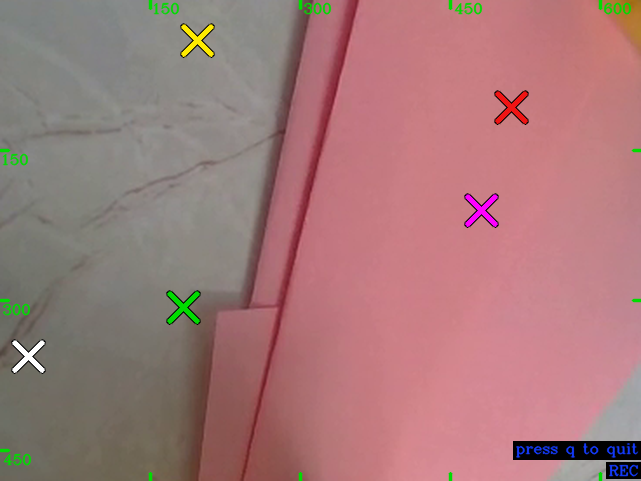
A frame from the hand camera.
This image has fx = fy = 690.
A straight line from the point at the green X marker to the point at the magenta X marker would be 48 mm long.
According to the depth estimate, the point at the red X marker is 99 mm from the camera.
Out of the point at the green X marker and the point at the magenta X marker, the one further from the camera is the point at the magenta X marker.
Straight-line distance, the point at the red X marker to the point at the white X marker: 72 mm.
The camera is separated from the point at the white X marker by 63 mm.
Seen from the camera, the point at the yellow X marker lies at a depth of 69 mm.
